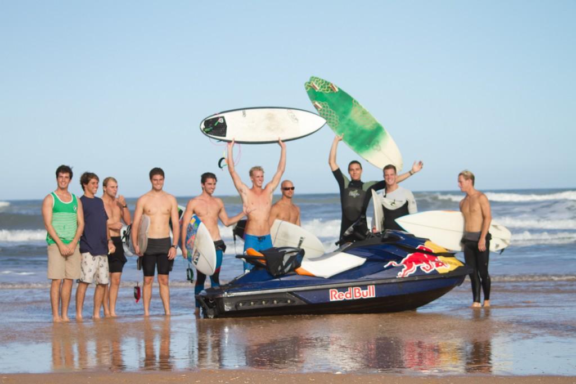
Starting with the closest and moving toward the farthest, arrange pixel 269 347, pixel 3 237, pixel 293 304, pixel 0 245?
1. pixel 269 347
2. pixel 293 304
3. pixel 0 245
4. pixel 3 237

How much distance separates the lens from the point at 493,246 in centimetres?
1761

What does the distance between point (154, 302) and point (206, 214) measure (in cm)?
359

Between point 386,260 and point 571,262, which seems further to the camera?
point 571,262

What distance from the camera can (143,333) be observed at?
45.5ft

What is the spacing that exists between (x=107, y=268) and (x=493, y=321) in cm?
454

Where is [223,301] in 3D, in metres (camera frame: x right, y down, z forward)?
(-0.70, 1.19, 14.86)

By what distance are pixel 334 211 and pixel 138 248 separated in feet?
185

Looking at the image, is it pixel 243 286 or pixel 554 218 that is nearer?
pixel 243 286

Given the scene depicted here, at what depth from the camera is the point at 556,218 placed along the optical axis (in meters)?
58.7

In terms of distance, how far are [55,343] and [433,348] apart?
363 centimetres

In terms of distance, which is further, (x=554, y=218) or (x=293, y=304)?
(x=554, y=218)

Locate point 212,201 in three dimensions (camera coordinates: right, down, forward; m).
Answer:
(-0.94, 0.12, 16.92)

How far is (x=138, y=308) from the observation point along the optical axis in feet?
62.1

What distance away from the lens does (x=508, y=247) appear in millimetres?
36344

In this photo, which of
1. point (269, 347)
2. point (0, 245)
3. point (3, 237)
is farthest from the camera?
point (3, 237)

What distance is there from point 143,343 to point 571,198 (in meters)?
63.0

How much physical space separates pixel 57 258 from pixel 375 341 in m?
4.40

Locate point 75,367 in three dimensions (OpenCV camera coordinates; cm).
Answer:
(-165, 137, 1059)

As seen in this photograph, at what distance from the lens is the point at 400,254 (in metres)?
15.4

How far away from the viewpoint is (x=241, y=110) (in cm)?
1900

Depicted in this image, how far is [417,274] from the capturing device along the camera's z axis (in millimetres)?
15250

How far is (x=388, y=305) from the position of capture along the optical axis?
15.5 meters
